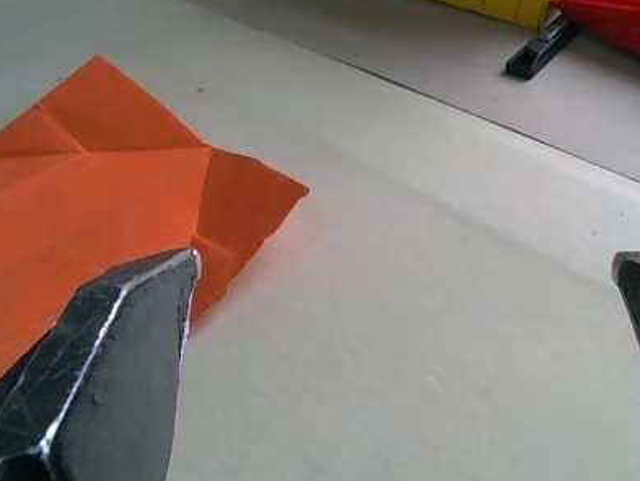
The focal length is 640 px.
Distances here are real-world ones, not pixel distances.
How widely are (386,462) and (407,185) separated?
0.10 m

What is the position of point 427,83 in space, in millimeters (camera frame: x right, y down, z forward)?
(49, -71, 282)

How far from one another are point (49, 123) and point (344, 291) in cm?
15.1

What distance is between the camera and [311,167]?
0.24 m

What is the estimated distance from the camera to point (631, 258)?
0.324 feet

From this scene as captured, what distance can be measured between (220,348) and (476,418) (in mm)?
75

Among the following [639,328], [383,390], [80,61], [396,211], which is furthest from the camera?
[80,61]

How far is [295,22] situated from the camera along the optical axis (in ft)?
1.07

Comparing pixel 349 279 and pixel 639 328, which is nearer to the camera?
pixel 639 328

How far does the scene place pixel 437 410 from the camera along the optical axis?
17.2 cm

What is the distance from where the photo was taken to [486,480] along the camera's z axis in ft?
0.52

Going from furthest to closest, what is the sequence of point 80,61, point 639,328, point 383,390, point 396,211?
point 80,61 → point 396,211 → point 383,390 → point 639,328

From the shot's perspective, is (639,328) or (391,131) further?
(391,131)

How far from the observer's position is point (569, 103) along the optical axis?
10.54 inches

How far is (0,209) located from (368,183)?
13.3 centimetres

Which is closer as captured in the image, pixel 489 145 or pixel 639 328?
pixel 639 328

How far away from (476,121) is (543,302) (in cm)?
9.7

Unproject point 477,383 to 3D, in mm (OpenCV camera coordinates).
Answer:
(44, 39, 177)

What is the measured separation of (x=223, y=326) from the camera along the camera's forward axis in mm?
195

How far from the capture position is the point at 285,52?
0.997ft

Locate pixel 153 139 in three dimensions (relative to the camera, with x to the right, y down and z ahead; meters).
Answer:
(-0.066, -0.041, 0.260)

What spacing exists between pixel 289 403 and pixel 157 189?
0.10m

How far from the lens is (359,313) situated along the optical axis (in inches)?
7.68
